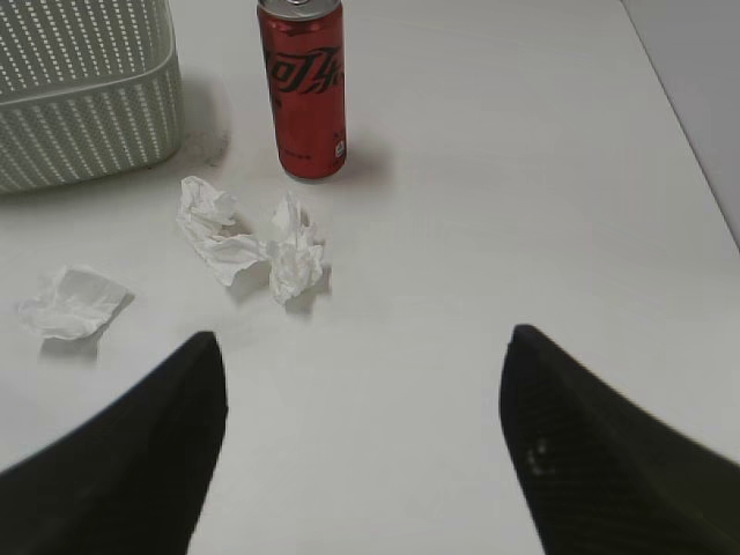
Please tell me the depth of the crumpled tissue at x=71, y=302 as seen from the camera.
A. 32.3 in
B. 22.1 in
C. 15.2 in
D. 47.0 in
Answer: C
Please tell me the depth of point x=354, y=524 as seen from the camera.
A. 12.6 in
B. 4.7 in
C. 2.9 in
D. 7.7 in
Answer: A
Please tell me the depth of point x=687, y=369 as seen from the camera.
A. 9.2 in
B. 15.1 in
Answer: B
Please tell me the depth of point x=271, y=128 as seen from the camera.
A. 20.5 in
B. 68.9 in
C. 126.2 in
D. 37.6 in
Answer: A
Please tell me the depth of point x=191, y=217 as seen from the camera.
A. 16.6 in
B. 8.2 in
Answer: A
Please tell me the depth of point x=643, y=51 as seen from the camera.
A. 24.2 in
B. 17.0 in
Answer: A
